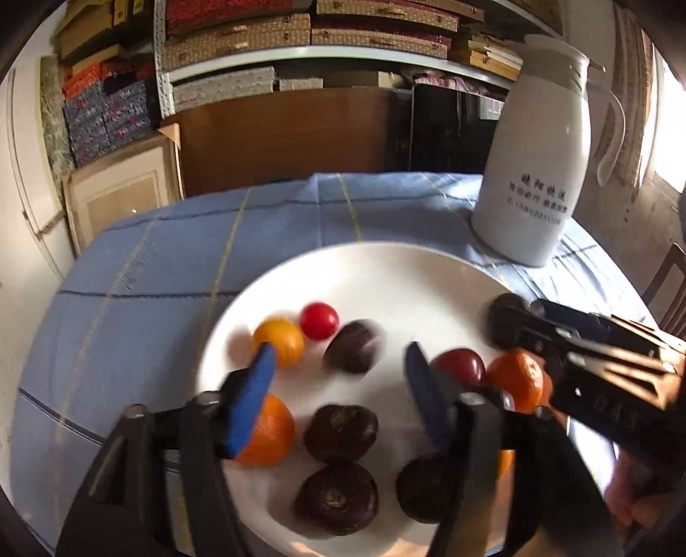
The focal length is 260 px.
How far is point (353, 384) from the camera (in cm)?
17.4
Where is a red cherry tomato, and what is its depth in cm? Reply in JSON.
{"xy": [318, 320], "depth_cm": 18.3}
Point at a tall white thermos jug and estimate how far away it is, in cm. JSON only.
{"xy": [536, 171], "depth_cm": 21.3}
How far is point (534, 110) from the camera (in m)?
0.182
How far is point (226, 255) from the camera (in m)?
0.284
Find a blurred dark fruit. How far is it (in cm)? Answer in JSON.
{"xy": [351, 347], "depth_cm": 14.9}
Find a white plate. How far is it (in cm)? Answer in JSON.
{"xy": [386, 266], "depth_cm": 23.9}
